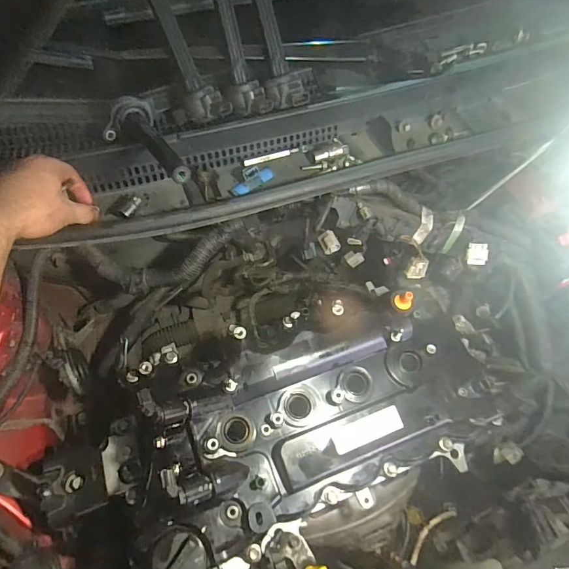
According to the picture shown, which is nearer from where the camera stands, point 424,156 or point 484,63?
point 424,156

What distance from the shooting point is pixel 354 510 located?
55.9 cm

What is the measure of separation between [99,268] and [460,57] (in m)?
0.639

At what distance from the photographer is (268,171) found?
511mm

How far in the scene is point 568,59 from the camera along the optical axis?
0.634 meters

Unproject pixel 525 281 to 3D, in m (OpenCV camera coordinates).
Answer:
(0.360, -0.004, 0.648)

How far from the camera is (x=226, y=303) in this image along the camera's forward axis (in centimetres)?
118.6

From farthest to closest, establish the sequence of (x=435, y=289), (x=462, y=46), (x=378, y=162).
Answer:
(x=435, y=289)
(x=462, y=46)
(x=378, y=162)

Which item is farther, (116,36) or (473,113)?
(473,113)

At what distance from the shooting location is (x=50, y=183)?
1.205 feet

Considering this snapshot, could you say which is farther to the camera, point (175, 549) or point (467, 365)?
point (467, 365)

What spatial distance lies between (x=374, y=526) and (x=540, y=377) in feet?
1.126

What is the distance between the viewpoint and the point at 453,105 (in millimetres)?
610

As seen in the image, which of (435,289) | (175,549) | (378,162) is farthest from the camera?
(435,289)

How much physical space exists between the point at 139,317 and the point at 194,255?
19.2 centimetres

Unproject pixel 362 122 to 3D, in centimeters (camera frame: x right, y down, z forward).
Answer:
(10.2, -21.5, 55.0)

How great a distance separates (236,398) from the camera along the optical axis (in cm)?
49.4

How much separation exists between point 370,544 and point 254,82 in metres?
0.633

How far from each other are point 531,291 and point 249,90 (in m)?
0.507

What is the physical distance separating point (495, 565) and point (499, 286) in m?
0.392

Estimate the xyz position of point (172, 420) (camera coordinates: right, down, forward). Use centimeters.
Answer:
(-12.2, 14.7, 43.9)

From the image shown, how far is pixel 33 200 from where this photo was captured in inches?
13.48

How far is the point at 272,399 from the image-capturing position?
1.682ft
